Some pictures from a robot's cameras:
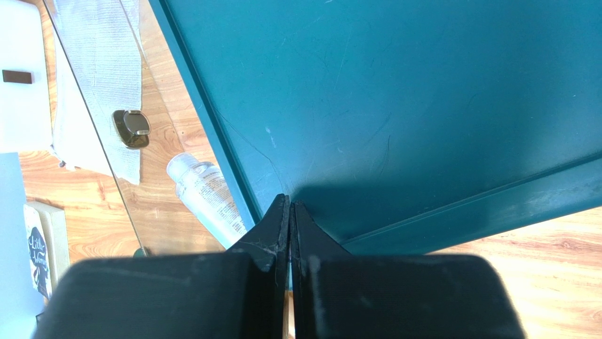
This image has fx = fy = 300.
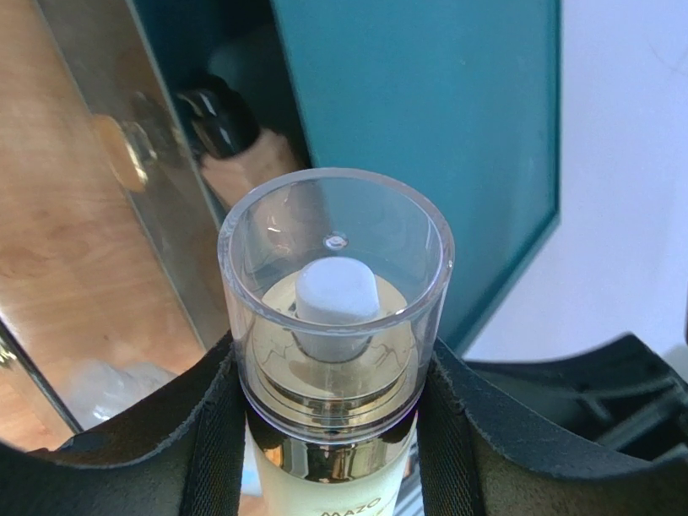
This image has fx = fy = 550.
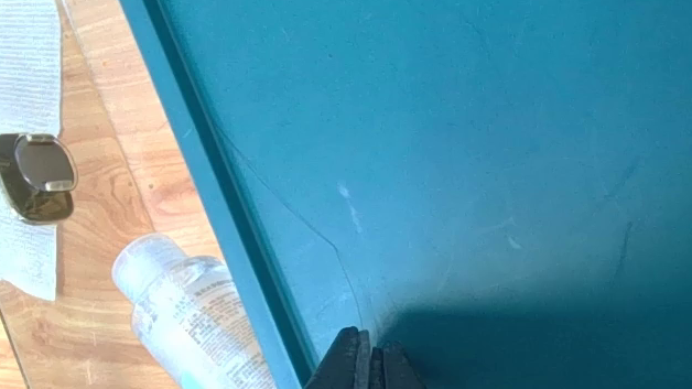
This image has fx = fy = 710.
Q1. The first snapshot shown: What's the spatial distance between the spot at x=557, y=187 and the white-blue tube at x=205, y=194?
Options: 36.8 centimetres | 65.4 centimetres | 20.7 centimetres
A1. 20.7 centimetres

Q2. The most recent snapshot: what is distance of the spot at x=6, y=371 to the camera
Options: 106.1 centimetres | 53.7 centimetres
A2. 53.7 centimetres

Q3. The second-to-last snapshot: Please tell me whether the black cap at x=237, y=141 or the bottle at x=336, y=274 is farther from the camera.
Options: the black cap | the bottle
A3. the black cap

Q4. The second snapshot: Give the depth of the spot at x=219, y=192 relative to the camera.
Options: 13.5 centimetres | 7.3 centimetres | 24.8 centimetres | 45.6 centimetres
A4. 24.8 centimetres

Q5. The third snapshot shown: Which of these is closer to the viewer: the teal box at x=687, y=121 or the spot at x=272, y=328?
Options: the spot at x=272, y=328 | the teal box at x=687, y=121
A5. the teal box at x=687, y=121

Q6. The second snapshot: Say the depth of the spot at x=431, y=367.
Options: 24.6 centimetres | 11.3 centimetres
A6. 11.3 centimetres

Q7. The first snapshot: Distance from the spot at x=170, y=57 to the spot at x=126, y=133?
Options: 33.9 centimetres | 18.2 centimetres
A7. 18.2 centimetres

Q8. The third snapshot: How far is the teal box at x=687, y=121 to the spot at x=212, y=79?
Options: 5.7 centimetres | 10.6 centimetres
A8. 10.6 centimetres

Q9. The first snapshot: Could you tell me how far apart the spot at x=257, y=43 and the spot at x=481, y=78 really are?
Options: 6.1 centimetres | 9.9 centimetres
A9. 9.9 centimetres

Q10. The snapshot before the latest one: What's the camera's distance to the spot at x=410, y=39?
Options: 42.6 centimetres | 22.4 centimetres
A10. 22.4 centimetres

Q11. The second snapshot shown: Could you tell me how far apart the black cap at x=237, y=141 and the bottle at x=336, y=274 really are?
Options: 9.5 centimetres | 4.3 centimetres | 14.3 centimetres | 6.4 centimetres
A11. 14.3 centimetres

